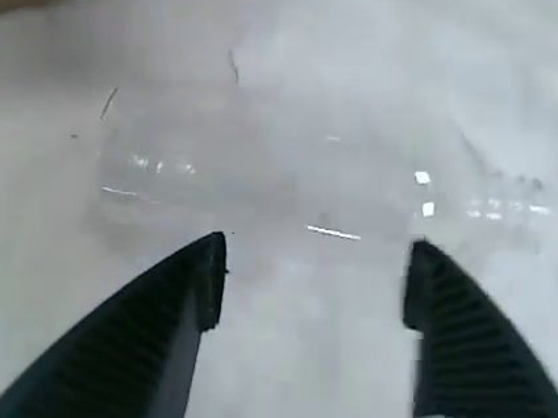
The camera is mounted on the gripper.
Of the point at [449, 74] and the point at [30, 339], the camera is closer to the point at [449, 74].
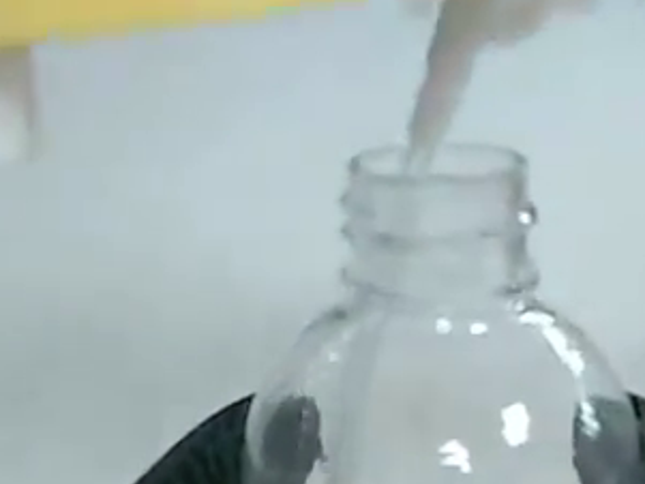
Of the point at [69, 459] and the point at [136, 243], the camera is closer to the point at [69, 459].
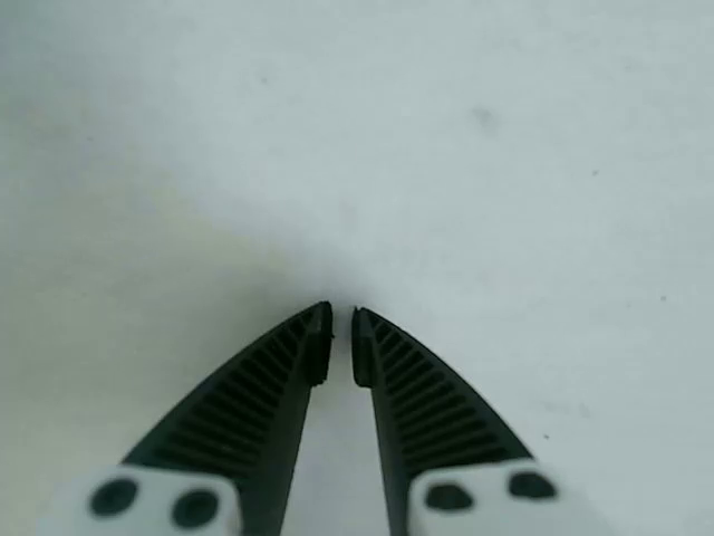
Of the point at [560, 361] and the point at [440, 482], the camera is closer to the point at [440, 482].
